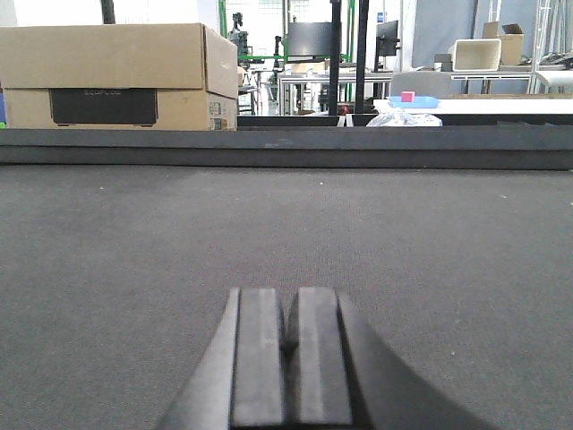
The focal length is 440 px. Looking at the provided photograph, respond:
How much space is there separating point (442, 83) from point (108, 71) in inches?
87.93

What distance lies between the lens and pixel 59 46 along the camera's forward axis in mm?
932

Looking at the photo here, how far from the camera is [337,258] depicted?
518mm

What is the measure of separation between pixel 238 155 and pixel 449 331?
24.74 inches

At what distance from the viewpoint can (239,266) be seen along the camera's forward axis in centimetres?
50.8

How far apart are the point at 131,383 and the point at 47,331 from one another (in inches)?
4.62

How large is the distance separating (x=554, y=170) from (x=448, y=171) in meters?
0.19

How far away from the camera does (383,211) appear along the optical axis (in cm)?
65.9

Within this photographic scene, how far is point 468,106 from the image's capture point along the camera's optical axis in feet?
6.63

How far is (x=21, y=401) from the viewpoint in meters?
0.31

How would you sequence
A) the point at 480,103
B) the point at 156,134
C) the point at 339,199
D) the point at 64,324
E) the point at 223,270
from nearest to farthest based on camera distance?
1. the point at 64,324
2. the point at 223,270
3. the point at 339,199
4. the point at 156,134
5. the point at 480,103

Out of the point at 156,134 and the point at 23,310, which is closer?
the point at 23,310

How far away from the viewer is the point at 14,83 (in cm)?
96.2

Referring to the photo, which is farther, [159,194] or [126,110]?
[126,110]

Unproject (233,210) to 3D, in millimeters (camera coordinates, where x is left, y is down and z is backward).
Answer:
(80, 13, -687)

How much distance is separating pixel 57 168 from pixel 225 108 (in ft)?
1.26

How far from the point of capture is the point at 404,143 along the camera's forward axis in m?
0.86

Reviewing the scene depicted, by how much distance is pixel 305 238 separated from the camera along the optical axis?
1.891 ft

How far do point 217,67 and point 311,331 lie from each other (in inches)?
37.30

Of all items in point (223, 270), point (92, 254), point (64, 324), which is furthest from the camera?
point (92, 254)

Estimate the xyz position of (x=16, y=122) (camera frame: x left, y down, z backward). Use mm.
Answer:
(588, -174, -983)

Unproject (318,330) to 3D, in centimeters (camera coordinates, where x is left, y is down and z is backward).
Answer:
(-0.7, 2.7, -9.5)

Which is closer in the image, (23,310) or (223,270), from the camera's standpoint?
(23,310)
